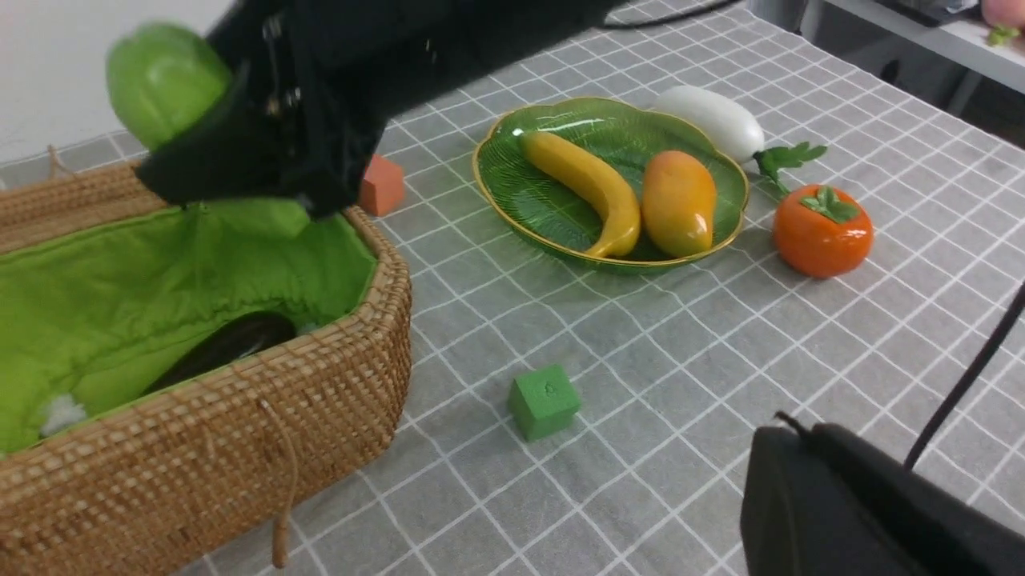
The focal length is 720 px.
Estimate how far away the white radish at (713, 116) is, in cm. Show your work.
Physical span ≈ 12.5 cm
Edges: (669, 89), (766, 150)
Apparent span = √((766 − 669)² + (150 − 89)²) = 115 px
Distance from the camera = focal length × physical span ÷ apparent span = 720 × 12.5 ÷ 115 = 78.3 cm
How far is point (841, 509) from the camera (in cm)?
9.1
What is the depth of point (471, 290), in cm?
60.1
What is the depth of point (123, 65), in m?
0.27
